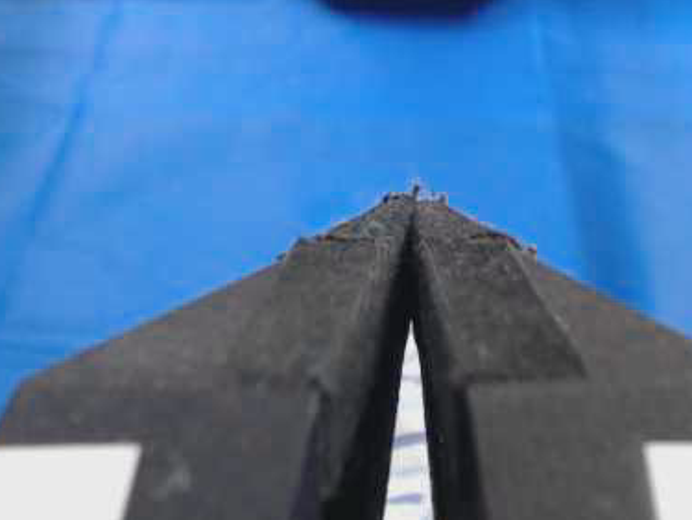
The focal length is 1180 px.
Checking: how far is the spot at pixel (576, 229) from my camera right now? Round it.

23 inches

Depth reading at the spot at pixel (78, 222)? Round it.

23 inches

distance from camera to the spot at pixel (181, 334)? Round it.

4 inches

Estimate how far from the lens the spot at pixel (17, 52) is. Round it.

28 inches

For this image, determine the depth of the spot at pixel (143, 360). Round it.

4 inches

